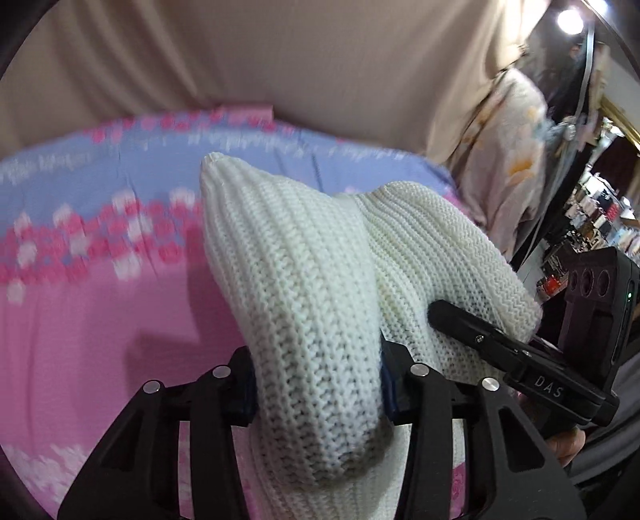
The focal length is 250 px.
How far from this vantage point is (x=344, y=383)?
0.250 ft

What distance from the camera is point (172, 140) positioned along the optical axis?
0.33 m

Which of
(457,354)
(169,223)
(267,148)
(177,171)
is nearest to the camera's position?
(457,354)

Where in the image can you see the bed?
(100, 312)

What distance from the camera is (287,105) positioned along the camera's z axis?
0.47m

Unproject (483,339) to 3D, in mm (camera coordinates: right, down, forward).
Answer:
(94, 44, 112)

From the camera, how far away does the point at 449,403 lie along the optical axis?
2.27 inches

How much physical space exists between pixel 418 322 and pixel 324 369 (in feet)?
0.26

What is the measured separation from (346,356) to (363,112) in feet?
1.97

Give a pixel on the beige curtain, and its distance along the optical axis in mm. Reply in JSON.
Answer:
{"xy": [280, 64], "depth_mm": 357}

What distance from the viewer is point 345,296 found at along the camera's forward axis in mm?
91

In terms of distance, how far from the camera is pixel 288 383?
0.08m

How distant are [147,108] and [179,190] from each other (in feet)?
0.91

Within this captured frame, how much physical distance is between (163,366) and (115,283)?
0.349ft

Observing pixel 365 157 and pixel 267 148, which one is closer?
pixel 267 148

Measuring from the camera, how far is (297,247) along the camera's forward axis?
9.3cm

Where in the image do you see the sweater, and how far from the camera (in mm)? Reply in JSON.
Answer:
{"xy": [320, 304], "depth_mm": 86}

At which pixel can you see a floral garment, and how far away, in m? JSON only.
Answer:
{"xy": [512, 160], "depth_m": 0.520}

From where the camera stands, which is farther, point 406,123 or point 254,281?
point 406,123

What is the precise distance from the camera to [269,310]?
0.09m

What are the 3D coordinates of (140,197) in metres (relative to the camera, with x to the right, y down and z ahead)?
(-0.246, -0.089, 0.265)
